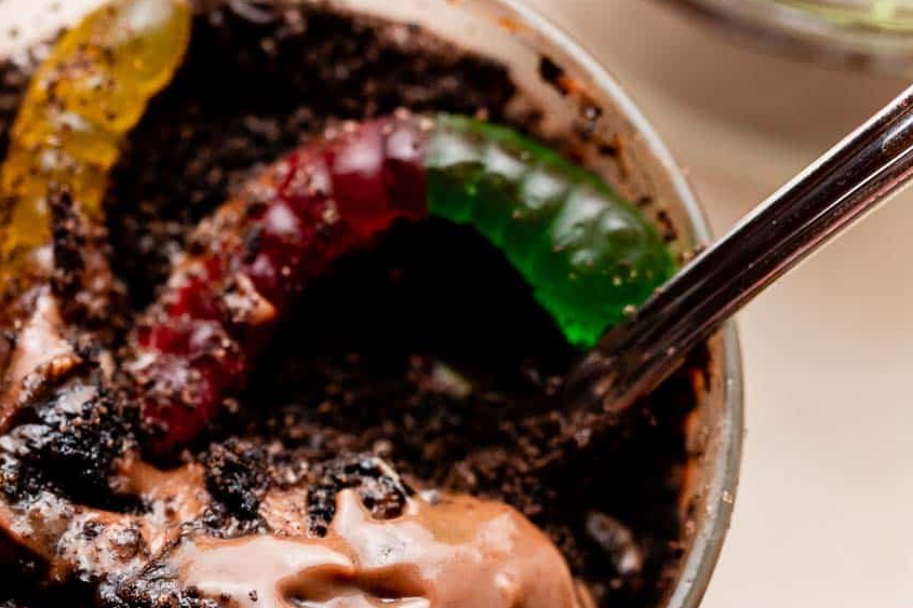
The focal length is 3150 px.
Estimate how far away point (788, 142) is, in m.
0.286
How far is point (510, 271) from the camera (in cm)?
26.2
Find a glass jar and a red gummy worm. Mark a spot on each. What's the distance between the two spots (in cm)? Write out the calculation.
Glass jar: pixel (37, 13), depth ≈ 26.8 cm
Red gummy worm: pixel (265, 270), depth ≈ 25.5 cm
Difference across the image ≈ 3.0 cm
Depth difference = 26.8 − 25.5 = 1.3 cm
Straight-line distance = √(difference across the image² + depth difference²) = √(3.0² + 1.3²) = 3.3 cm
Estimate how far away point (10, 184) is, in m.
0.260
